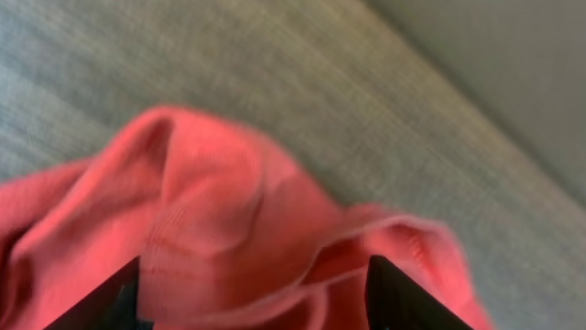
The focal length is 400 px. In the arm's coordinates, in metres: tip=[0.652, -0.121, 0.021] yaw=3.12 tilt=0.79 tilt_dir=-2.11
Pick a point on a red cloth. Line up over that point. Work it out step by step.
Red cloth: pixel (193, 199)
Where the gripper would land: (237, 269)
Error right in the picture ≈ -0.014 m
Error up in the picture ≈ 0.018 m
Picture right, in the arm's axes = (cos(yaw), sin(yaw)) = (cos(3.12), sin(3.12)) = (-1.000, 0.022)
Picture up, in the arm's axes = (-sin(yaw), cos(yaw)) = (-0.022, -1.000)
Move = error right × picture right + error up × picture up = -0.014 × (-1.000, 0.022) + 0.018 × (-0.022, -1.000) = (0.014, -0.018) m
New position = tip + move = (0.652, -0.121) + (0.014, -0.018) = (0.666, -0.139) m
Distance to move = √(0.014² + (-0.018)²) = 0.023 m
Lined up already (within 0.02 m)? 0.023 ≥ 0.02, so no
